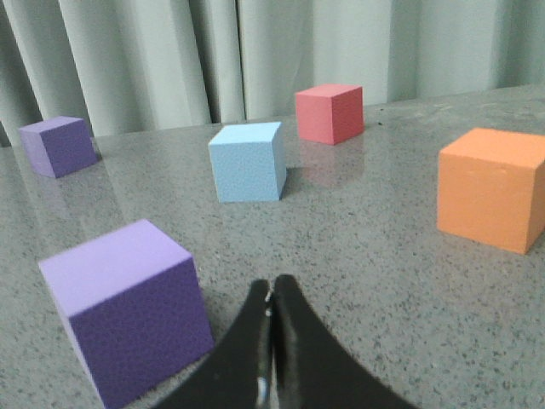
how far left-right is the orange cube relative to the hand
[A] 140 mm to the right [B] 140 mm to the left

A

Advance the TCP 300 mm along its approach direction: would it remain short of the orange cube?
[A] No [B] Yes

A

